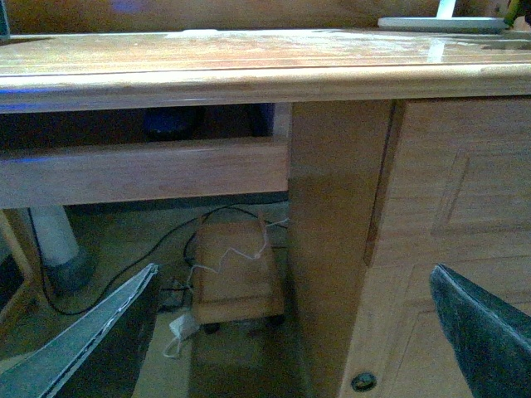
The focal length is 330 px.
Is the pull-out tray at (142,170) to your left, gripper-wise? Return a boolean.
True
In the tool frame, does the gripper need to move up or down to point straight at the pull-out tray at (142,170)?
down
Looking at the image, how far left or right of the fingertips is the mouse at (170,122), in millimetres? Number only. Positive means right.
-94
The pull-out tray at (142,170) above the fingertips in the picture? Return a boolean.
True
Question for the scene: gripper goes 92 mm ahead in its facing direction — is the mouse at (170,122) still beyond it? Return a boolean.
True
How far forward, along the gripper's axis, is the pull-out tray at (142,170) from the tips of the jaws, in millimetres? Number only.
189
